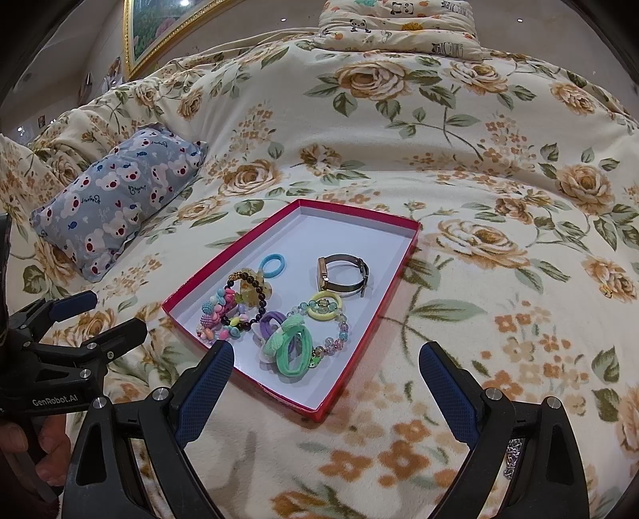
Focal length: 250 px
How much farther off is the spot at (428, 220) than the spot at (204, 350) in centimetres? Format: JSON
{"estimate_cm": 14}
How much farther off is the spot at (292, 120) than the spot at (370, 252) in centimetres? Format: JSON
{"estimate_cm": 20}
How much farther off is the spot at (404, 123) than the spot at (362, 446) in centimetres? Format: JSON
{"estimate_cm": 32}
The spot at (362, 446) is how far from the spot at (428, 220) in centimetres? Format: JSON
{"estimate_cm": 33}
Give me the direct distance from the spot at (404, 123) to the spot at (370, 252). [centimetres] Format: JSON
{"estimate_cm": 35}
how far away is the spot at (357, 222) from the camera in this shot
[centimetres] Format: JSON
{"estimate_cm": 38}
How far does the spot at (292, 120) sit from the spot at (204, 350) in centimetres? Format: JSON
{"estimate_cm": 55}
